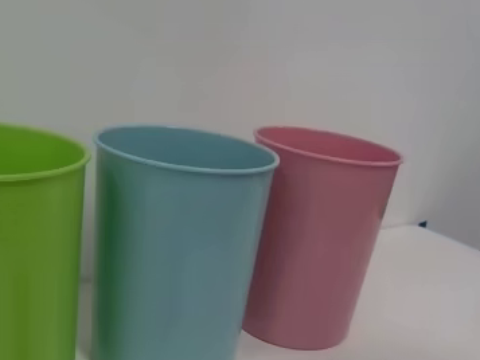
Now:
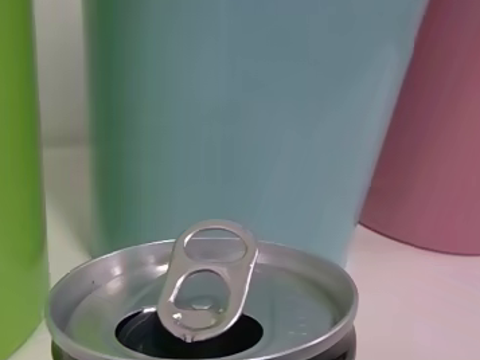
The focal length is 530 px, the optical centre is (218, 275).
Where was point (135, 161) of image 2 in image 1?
[119, 316]
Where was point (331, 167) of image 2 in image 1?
[215, 315]
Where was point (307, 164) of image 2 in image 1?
[203, 316]
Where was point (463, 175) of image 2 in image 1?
[295, 305]
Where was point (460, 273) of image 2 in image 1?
out of view
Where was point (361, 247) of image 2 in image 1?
[244, 347]
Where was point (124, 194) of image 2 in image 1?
[112, 331]
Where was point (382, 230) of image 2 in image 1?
[257, 336]
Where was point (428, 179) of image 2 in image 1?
[278, 308]
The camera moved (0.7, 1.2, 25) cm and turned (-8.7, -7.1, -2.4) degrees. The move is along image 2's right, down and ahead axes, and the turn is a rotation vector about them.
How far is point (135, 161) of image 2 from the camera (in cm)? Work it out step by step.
Same point in image 1: (119, 316)
Lens distortion: small
Without the rotation = (119, 316) rotated by (8.7, 7.1, 2.4) degrees = (186, 233)
Disparity in y = 233 - 161 = 72 px
Pixels from centre = 233 - 275 = -42 px
Depth = (focal length · move down - pixels from centre · move ahead) / disparity = (530 · 1.2 - (-42) · 25) / 72 = (636 - (-1050)) / 72 = 1686 / 72 = 23.4 cm
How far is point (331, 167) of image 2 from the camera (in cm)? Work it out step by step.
Same point in image 1: (215, 315)
Lens distortion: small
Without the rotation = (215, 315) rotated by (8.7, 7.1, 2.4) degrees = (281, 236)
Disparity in y = 236 - 167 = 69 px
Pixels from centre = 236 - 275 = -39 px
Depth = (focal length · move down - pixels from centre · move ahead) / disparity = (530 · 1.2 - (-39) · 25) / 69 = (636 - (-975)) / 69 = 1611 / 69 = 23.3 cm
